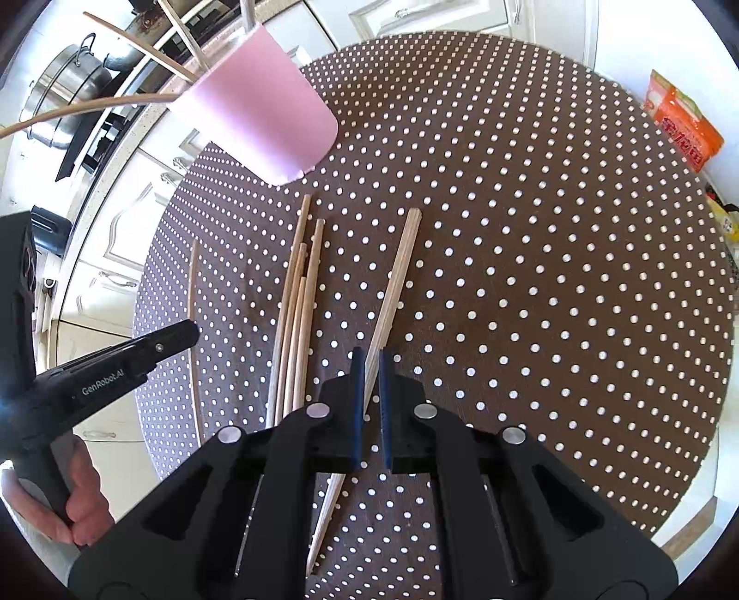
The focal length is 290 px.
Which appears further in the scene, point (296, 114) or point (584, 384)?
point (296, 114)

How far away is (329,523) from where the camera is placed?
127mm

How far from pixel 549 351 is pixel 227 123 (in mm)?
226

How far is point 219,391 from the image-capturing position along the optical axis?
18.4cm

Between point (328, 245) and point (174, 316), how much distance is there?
0.180 meters

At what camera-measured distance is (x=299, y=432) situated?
0.068 meters

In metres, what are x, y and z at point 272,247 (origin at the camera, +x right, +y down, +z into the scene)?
(-0.071, -0.027, 0.195)

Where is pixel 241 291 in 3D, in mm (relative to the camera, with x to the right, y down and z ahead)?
(-96, 4, 196)

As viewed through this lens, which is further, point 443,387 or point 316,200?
point 316,200

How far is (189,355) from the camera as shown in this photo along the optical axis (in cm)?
19.8

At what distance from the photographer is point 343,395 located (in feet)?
0.288

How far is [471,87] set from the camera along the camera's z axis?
16.9 cm

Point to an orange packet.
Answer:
[683,124]

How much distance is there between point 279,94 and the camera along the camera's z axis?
0.148m

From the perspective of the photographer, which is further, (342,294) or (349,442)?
(342,294)

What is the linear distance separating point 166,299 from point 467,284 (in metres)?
0.280

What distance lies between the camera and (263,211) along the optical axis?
0.686 feet

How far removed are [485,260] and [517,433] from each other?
0.307ft
